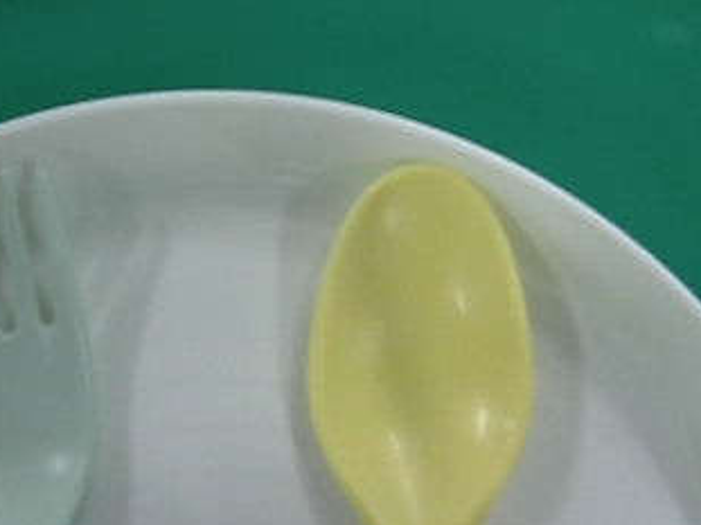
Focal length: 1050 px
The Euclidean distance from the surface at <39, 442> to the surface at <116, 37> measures 7 cm.
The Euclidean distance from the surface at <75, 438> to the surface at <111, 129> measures 5 cm.
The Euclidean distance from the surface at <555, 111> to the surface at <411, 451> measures 6 cm.
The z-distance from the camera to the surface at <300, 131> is 16 cm.
